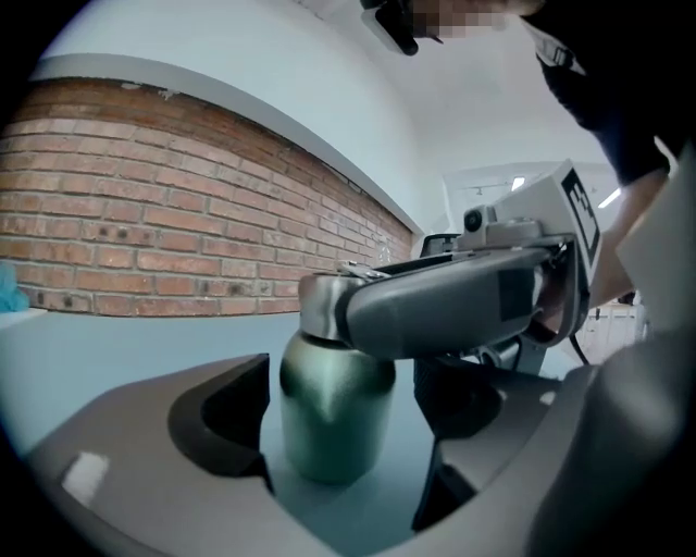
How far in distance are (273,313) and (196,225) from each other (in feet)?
1.172

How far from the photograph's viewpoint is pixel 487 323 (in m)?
0.047

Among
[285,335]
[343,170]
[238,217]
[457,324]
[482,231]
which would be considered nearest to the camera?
[457,324]

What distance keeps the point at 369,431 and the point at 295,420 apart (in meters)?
0.046

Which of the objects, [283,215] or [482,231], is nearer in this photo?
[482,231]

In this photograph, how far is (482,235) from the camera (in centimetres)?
10.0

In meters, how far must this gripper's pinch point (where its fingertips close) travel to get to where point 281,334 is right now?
0.300

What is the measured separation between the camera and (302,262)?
0.616m

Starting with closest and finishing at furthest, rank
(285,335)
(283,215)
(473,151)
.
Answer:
1. (285,335)
2. (283,215)
3. (473,151)

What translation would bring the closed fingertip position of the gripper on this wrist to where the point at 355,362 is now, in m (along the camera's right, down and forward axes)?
(-0.002, -0.008, -0.026)

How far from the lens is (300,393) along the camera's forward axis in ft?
0.269

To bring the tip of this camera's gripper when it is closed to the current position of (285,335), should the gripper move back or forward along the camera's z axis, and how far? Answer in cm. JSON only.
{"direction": "forward", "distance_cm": 24.5}

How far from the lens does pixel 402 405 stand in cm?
15.8

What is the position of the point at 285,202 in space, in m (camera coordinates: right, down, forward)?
(-0.212, -0.275, 0.547)

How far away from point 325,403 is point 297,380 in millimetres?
20

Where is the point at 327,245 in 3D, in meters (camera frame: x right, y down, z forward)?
(-0.073, -0.148, 0.713)

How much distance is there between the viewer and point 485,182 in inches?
85.47

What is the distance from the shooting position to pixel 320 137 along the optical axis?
48.2 cm

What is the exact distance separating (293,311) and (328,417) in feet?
1.786

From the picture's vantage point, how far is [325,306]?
9.2 centimetres

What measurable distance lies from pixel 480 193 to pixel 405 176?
2634mm

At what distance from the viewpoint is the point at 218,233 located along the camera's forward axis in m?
0.391

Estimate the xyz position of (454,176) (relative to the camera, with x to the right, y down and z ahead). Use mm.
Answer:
(1159, -1085, 1395)

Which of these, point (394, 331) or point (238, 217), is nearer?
point (394, 331)

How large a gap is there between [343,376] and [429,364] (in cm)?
5.4

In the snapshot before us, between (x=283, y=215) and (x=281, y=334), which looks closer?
(x=281, y=334)

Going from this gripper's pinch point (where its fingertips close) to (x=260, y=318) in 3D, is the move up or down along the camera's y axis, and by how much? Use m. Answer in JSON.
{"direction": "down", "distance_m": 0.066}
